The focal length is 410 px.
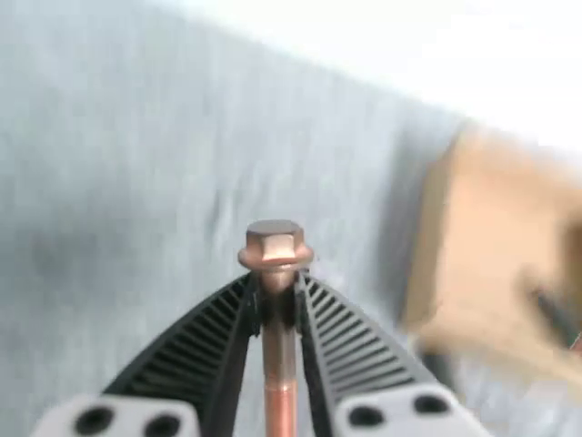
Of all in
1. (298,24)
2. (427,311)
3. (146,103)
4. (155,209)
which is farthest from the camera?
(298,24)

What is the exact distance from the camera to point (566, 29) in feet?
1.128

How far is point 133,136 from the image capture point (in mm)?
322

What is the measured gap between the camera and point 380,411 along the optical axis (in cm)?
7.2

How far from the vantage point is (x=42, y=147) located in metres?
0.307

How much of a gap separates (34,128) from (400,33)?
0.325 meters

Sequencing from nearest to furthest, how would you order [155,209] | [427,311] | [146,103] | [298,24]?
[427,311] < [155,209] < [146,103] < [298,24]

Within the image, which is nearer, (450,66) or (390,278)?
(390,278)

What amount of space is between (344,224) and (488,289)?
11.6 cm

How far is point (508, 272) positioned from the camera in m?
0.313

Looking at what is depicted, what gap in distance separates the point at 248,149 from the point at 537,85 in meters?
0.288

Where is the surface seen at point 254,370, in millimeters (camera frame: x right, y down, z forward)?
(-23, 95, 257)

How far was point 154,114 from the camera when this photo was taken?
33.3 cm

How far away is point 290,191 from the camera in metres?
0.320

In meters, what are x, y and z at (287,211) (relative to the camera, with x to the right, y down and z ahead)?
(-0.003, -0.005, 0.312)

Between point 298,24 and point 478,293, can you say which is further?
point 298,24

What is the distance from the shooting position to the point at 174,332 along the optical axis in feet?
0.324

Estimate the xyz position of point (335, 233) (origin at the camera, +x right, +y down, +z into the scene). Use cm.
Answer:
(3.3, 1.1, 31.0)

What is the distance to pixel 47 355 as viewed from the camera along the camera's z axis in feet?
0.810

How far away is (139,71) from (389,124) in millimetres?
220

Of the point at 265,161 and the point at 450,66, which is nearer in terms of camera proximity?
the point at 265,161

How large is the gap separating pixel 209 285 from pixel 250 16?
264 millimetres

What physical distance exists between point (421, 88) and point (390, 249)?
0.558 ft
